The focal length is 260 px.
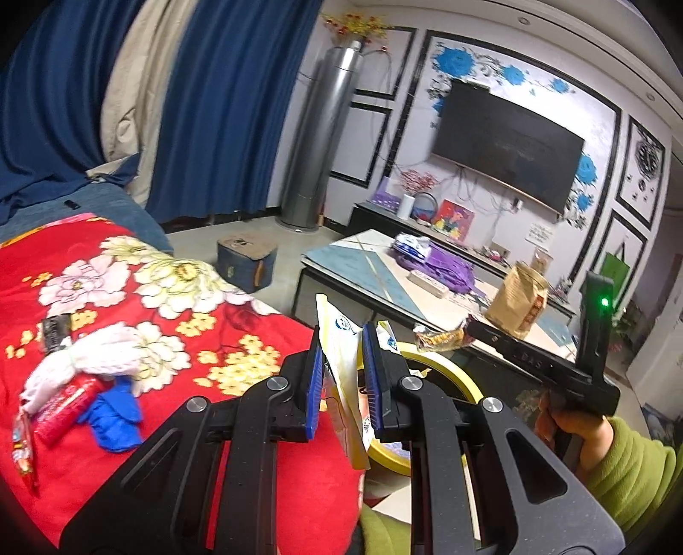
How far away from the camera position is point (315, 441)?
20.5 cm

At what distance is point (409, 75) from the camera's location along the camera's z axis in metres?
1.886

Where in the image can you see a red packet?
(64, 410)

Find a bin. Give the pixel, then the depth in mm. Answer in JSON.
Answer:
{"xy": [453, 375], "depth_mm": 451}

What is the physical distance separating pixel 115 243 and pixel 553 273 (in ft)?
8.596

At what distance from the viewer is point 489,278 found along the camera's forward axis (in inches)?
66.58

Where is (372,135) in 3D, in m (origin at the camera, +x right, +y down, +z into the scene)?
(0.292, -1.282, 2.218)

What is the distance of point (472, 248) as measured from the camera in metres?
2.015

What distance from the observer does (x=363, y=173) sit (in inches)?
93.51

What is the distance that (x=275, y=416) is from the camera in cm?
6.5

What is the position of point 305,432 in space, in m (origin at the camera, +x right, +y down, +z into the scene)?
(-0.010, 0.044, 0.062)

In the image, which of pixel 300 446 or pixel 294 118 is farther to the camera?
pixel 294 118

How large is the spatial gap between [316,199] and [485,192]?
152.9 cm

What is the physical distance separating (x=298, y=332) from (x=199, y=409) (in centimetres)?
27.2

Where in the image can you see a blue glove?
(115, 420)

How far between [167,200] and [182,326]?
169.7 centimetres

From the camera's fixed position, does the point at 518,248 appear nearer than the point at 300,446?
No

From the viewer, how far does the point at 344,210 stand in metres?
2.582

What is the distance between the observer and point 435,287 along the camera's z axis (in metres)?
0.937

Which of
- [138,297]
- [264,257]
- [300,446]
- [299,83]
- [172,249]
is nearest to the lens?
[300,446]

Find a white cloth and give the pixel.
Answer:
(98, 358)
